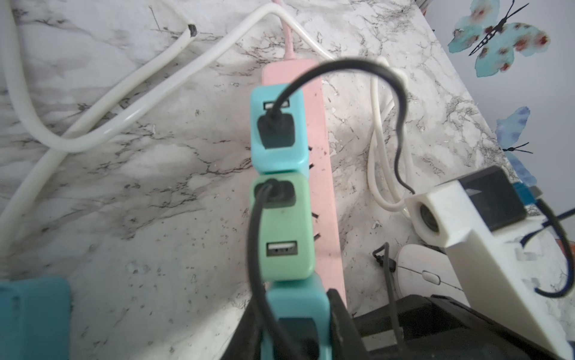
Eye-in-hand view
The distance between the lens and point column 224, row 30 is 19.4 centimetres.
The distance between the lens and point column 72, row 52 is 13.9 centimetres.
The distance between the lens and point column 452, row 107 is 33.3 centimetres.
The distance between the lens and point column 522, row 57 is 35.7 centimetres.
